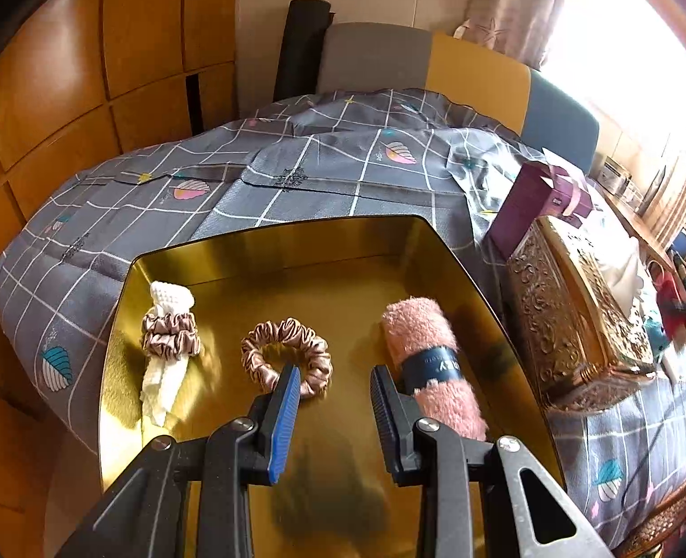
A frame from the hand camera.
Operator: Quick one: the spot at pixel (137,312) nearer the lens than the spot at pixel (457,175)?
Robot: yes
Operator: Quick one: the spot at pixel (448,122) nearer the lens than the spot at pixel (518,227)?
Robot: no
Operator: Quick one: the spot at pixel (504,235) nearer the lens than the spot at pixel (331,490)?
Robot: no
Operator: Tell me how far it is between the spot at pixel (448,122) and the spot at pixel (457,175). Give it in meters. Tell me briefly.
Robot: About 0.470 m, straight-line.
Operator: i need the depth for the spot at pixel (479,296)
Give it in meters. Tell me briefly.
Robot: Estimated at 0.197 m.
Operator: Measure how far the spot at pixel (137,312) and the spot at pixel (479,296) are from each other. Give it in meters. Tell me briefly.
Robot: 0.282 m or so.
